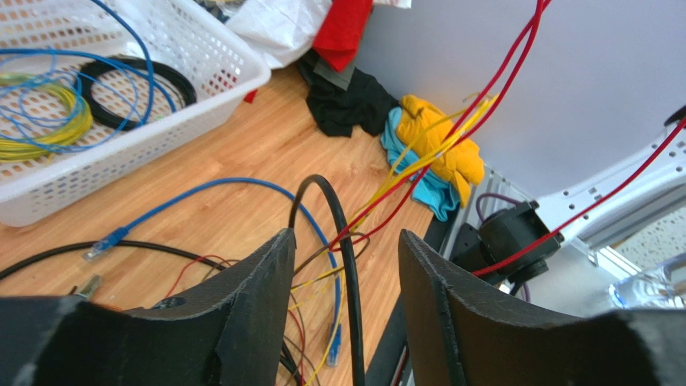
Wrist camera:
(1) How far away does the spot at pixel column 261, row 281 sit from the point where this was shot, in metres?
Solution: About 0.095 metres from the camera.
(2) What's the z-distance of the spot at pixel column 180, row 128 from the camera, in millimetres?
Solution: Depth: 391 millimetres.
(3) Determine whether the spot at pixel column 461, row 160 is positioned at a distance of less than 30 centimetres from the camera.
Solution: No.
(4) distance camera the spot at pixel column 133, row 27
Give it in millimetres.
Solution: Maybe 500 millimetres.
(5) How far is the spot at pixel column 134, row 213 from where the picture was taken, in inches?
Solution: The depth is 14.8 inches.
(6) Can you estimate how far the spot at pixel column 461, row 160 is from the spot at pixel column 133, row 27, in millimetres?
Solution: Roughly 555 millimetres.
